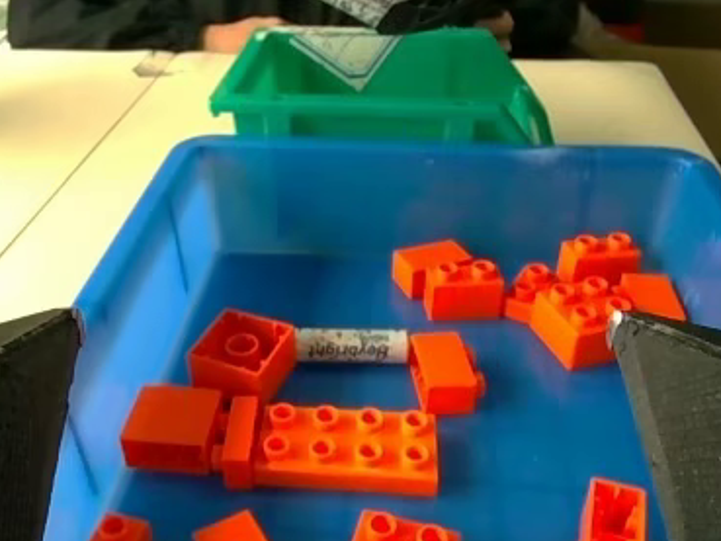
Input: So how far away from us is the blue bin at (241, 196) in this picture?
Output: 36.2 cm
Input: So how far away from us is pixel (675, 260) in this picture?
Output: 34.2 cm
Input: So how far away from us is pixel (55, 256) in this picture?
Output: 37.5 cm
Input: So how far away from us is pixel (454, 237) in this picture?
Output: 36.7 cm
